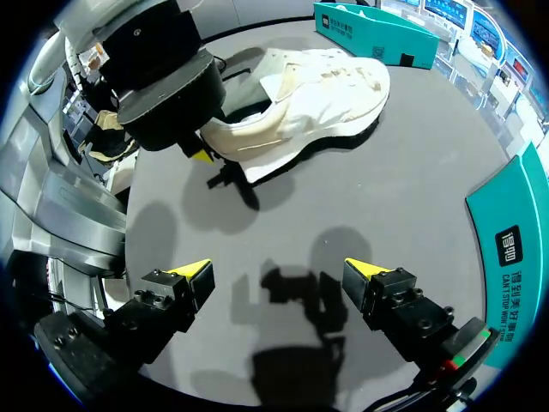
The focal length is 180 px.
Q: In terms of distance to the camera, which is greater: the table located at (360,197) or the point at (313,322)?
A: the table located at (360,197)
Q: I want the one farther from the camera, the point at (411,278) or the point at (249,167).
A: the point at (249,167)
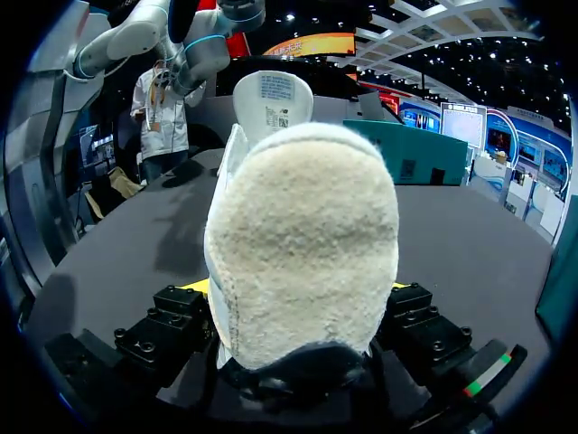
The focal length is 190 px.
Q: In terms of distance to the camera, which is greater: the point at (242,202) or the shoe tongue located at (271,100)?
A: the shoe tongue located at (271,100)
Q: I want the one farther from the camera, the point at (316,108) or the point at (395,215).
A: the point at (316,108)
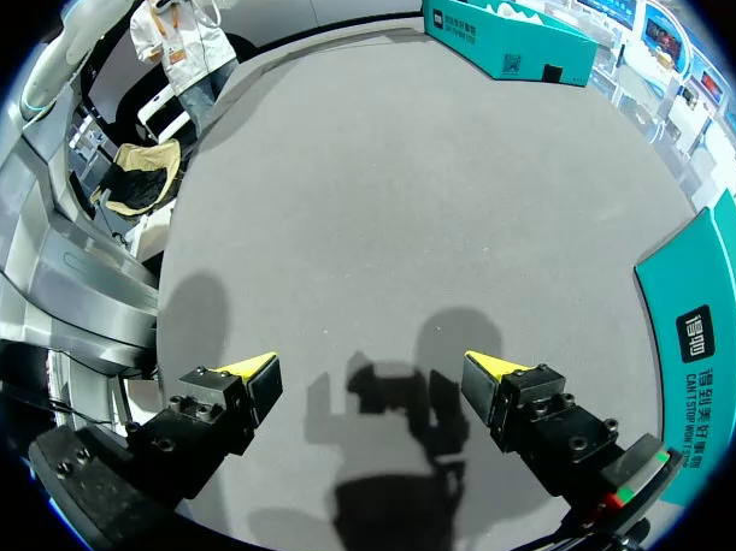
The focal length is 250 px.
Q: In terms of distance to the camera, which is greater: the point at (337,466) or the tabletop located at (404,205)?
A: the tabletop located at (404,205)
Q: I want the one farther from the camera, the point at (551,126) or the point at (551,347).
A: the point at (551,126)
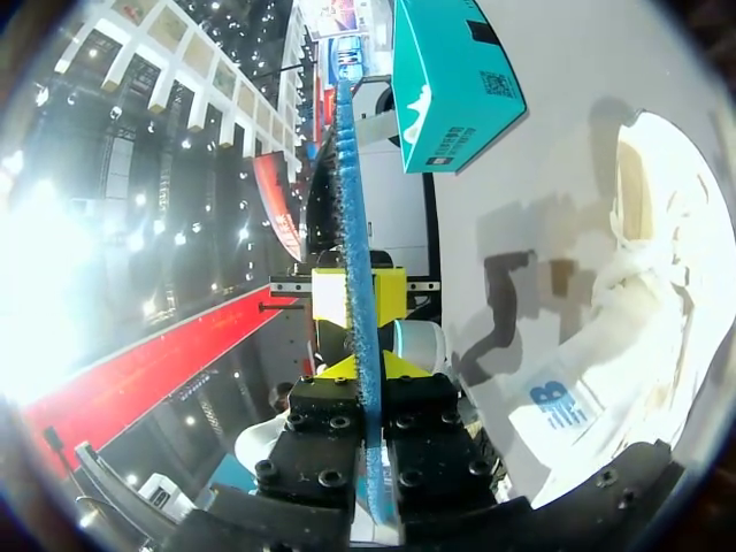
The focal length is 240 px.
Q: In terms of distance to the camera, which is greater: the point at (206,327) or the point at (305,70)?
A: the point at (305,70)
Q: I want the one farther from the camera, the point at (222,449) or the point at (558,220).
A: the point at (222,449)
